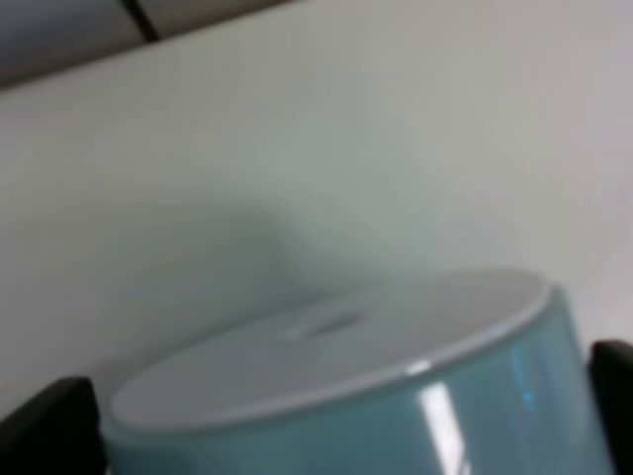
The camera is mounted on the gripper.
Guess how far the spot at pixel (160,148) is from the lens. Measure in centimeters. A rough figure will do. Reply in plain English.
From the lens, the spot at pixel (160,148) is about 13cm away.
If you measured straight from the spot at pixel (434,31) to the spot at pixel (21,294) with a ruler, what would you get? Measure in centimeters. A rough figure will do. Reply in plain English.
A string stretched from the spot at pixel (434,31) to the spot at pixel (21,294) would measure 10cm.
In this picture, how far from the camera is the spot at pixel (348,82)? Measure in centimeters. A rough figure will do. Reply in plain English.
The spot at pixel (348,82) lies at roughly 13cm from the camera.
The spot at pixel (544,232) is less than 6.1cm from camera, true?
no
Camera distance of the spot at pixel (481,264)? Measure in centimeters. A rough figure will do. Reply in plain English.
Seen from the camera, the spot at pixel (481,264) lies at a depth of 14cm.
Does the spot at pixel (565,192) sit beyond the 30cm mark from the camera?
no
